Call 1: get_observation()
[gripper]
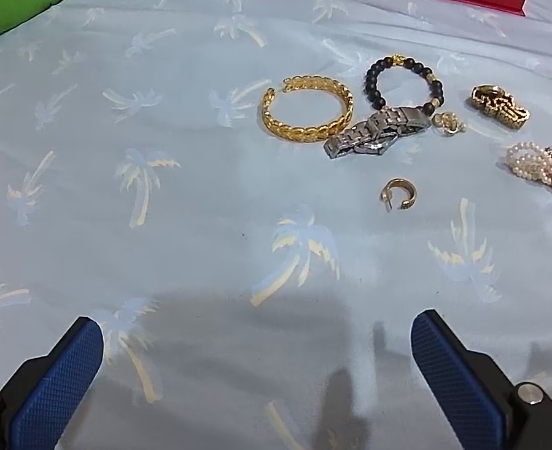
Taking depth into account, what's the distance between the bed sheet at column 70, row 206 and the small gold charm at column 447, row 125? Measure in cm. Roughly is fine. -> 24
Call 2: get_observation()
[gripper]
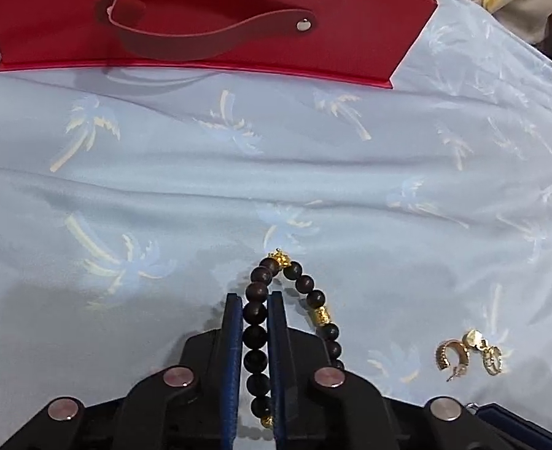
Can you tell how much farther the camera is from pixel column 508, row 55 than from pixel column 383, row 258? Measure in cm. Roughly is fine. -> 27
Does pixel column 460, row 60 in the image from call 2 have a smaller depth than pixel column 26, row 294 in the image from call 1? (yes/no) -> No
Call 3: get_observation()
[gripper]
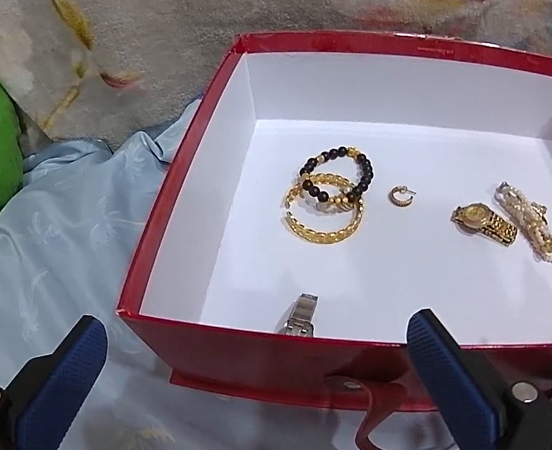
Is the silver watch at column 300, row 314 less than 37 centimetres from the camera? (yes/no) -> Yes
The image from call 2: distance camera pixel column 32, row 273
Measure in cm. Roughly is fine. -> 14
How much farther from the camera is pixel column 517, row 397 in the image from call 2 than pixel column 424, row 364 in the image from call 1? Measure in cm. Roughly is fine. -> 5
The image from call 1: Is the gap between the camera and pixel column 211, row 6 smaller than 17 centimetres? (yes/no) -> No
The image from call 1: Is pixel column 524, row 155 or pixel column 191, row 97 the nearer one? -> pixel column 524, row 155
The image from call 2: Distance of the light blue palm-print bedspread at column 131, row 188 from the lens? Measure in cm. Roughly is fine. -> 17
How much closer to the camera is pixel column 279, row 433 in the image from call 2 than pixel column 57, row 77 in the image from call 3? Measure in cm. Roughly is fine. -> 24
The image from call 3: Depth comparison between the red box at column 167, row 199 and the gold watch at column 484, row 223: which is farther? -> gold watch
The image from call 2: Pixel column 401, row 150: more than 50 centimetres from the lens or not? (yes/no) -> No
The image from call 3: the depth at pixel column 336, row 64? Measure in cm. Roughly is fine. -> 29
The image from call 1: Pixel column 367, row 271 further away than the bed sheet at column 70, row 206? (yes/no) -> No
